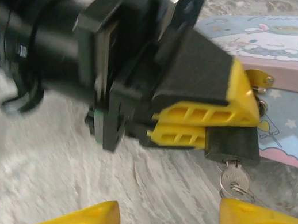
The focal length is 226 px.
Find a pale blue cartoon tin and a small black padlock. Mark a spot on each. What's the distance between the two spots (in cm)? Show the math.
Pale blue cartoon tin: pixel (293, 91), depth ≈ 13.5 cm
Small black padlock: pixel (231, 144), depth ≈ 12.8 cm
Gap in the image plane ≈ 5.1 cm
Depth gap = 13.5 − 12.8 = 0.7 cm
Total distance = √(gap in the image plane² + depth gap²) = √(5.1² + 0.7²) = 5.1 cm
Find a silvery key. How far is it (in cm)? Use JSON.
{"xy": [231, 177], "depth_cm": 12.4}
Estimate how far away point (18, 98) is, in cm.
12.0
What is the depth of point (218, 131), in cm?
13.2
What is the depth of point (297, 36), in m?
0.170
